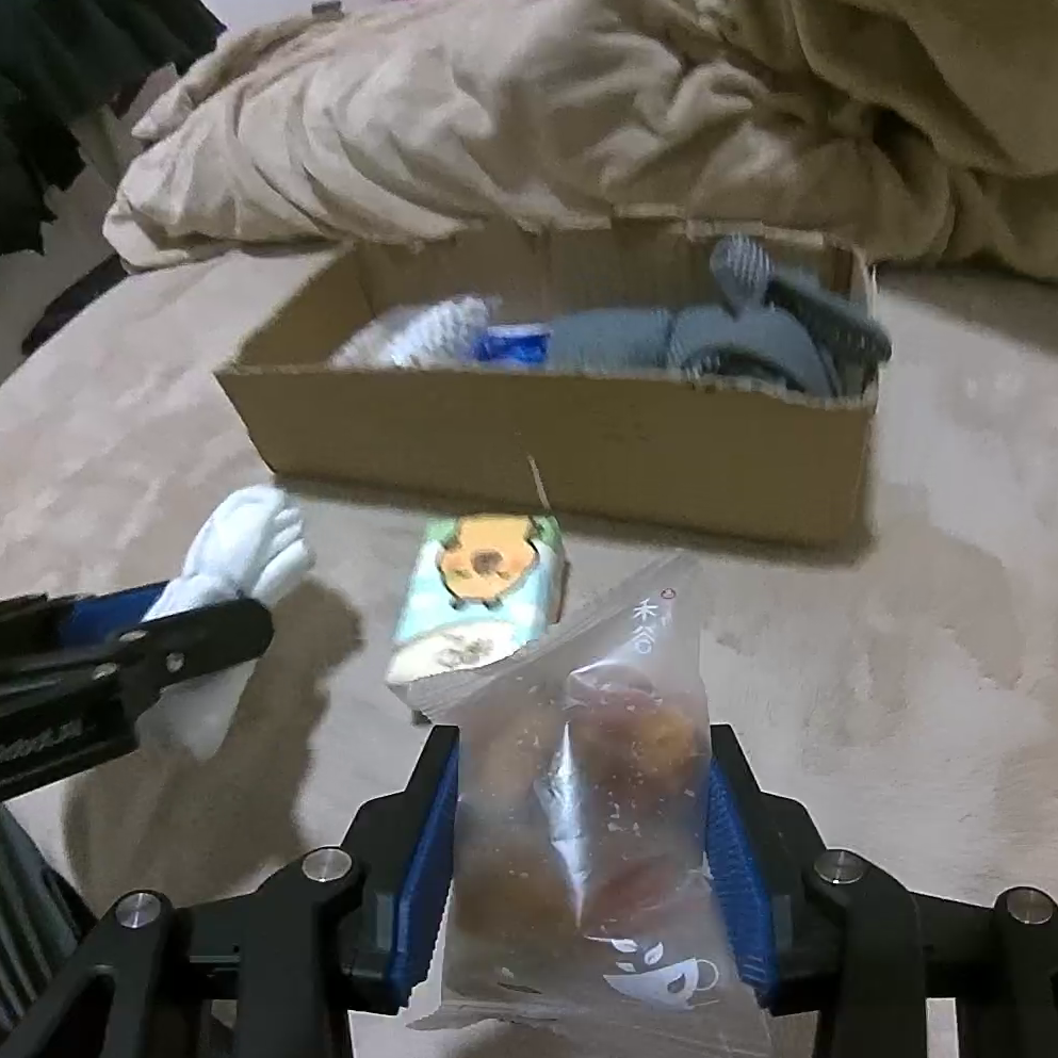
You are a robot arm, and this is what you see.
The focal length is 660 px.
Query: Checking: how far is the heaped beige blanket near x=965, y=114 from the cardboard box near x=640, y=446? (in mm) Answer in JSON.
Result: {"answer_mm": 299}
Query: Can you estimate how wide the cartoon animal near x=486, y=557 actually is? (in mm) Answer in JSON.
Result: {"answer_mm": 33}
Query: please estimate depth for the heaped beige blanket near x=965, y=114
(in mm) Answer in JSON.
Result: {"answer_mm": 256}
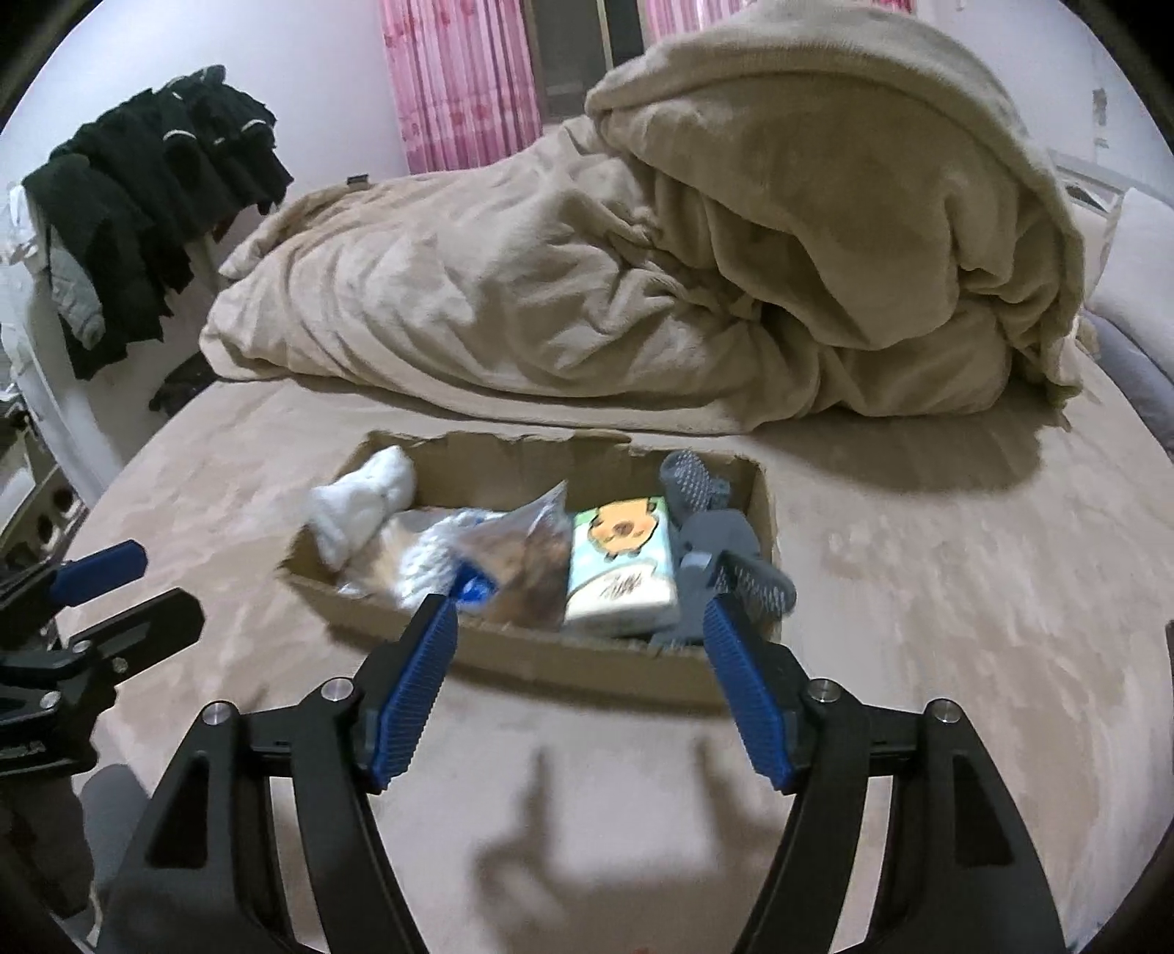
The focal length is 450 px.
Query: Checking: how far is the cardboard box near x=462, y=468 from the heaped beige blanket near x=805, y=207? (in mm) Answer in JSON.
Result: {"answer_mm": 271}
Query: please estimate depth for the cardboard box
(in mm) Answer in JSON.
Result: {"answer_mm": 287}
